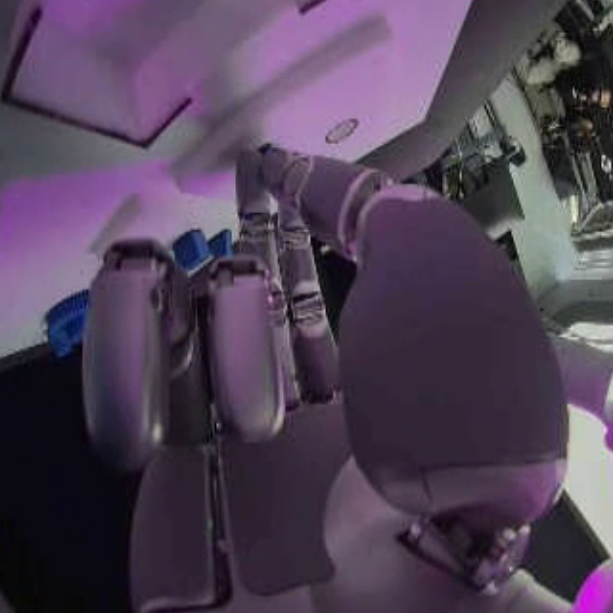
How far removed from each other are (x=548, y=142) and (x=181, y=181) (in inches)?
139.13

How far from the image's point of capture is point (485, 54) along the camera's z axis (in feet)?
0.39

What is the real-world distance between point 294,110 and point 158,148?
59 millimetres

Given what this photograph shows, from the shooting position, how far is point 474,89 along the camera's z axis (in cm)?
18.1

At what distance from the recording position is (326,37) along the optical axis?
0.07 metres

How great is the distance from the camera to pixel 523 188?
7.027ft

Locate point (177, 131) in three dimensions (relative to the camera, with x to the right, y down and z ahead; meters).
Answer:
(-0.050, -0.049, 0.080)

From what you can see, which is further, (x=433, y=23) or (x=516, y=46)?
(x=516, y=46)

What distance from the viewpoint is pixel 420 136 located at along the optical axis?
26.3 cm

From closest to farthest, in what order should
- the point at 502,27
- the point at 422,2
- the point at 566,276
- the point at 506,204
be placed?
the point at 422,2 → the point at 502,27 → the point at 506,204 → the point at 566,276

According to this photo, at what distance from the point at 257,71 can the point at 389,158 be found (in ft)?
0.85

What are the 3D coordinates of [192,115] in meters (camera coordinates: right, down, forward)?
(-0.043, -0.051, 0.077)

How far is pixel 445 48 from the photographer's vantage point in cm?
9.9

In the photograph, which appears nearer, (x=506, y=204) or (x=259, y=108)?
(x=259, y=108)

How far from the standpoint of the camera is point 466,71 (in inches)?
5.44

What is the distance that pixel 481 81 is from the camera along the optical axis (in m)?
0.17

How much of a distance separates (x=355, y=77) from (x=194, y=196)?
0.316ft

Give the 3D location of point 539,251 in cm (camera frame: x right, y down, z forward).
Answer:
(283.7, -42.7, 228.0)

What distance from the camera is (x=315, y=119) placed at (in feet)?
0.38

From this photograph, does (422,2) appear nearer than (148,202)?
Yes

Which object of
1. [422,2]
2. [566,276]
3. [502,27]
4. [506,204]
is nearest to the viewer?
[422,2]

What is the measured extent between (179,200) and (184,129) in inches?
1.88

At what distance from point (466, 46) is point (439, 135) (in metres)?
0.22
